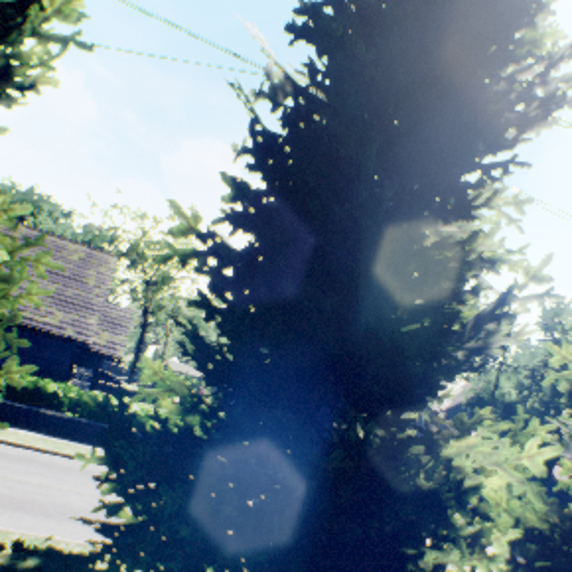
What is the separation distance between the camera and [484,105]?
6.71m

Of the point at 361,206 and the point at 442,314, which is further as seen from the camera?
the point at 442,314

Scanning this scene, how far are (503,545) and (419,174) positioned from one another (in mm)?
4333

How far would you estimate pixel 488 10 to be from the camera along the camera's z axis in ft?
20.3

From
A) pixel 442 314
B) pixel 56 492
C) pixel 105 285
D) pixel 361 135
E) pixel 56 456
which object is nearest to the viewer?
pixel 361 135

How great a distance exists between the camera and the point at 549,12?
22.8ft

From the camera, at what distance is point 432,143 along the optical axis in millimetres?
7142

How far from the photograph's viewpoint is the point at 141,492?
5273mm

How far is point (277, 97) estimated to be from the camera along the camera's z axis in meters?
7.67

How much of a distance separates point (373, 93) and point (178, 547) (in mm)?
4796

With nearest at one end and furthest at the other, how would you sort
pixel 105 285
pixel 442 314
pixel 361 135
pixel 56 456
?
1. pixel 361 135
2. pixel 442 314
3. pixel 56 456
4. pixel 105 285

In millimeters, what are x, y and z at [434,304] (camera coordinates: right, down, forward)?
(1763, 234, 7302)

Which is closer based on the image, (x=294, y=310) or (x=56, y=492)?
(x=294, y=310)

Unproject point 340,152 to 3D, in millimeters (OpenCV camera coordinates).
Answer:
(597, -1367, 6825)

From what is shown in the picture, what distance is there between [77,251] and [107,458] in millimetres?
25626

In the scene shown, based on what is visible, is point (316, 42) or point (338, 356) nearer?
point (338, 356)

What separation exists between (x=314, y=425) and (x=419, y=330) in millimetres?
1664

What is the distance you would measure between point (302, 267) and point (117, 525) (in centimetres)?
334

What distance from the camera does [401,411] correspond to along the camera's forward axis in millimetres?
6484

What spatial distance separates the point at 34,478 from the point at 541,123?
13.4 m

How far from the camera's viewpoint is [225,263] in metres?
6.68

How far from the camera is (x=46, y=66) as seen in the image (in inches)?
280

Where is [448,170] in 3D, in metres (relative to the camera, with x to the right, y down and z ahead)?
(1.75, -1.21, 6.78)
